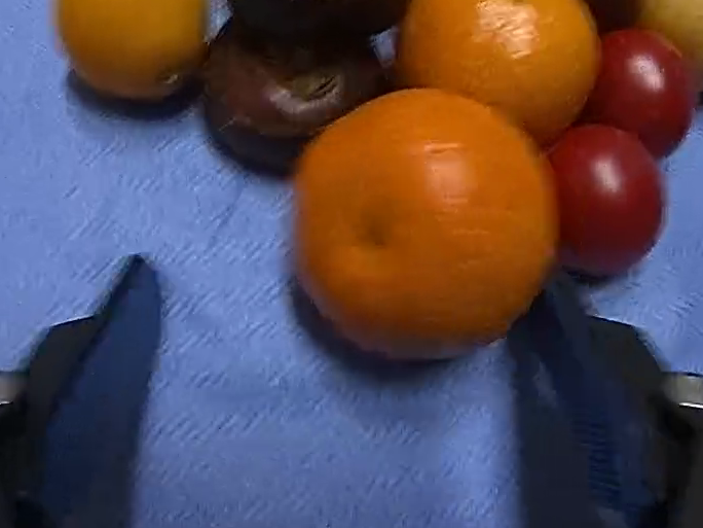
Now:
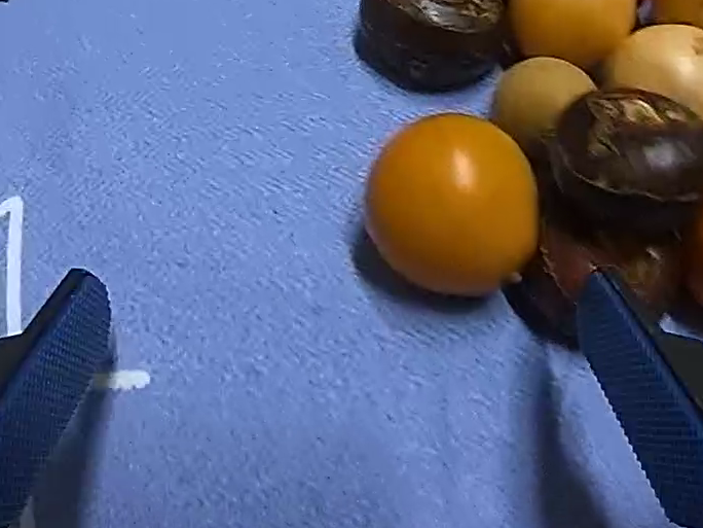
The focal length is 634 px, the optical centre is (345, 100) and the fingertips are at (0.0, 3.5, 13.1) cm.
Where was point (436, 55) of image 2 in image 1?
out of view
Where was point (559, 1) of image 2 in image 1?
out of view
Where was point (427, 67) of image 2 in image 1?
out of view
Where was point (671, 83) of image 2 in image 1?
out of view
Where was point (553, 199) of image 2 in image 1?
[234, 13]
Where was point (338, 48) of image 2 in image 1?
out of view
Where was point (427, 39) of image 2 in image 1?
out of view
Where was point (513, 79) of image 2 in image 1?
out of view
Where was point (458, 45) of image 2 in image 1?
out of view
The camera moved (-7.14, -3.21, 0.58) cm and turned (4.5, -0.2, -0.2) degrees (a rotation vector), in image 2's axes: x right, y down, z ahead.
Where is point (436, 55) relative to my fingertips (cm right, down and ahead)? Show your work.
Same point in image 1: out of view, so can't triangulate
Estimated depth ≈ 17.0 cm
Right of the camera = (x − centre x) × depth / focal length = (436 − 345) × 17.0 / 634 = 2.4 cm
Down from the camera = (y − centre y) × depth / focal length = (55 − 100) × 17.0 / 634 = -1.2 cm
From the fingertips = (right, down, depth) − fingertips = (2.4, -1.2, 17.0) − (0.0, 3.5, 13.1) = (2.4, -4.7, 3.9) cm
Would closing now pinch that exact spot? no
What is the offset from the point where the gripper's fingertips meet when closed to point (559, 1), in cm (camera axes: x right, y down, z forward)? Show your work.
Same point in image 1: out of view, so can't triangulate
Estimated depth ≈ 16.5 cm
Right of the camera ≈ 5.9 cm
Down from the camera ≈ -2.7 cm
From the fingertips = (right, down, depth) − fingertips = (5.9, -2.7, 16.5) − (0.0, 3.5, 13.1) = (5.9, -6.2, 3.4) cm
Would closing now pinch that exact spot? no
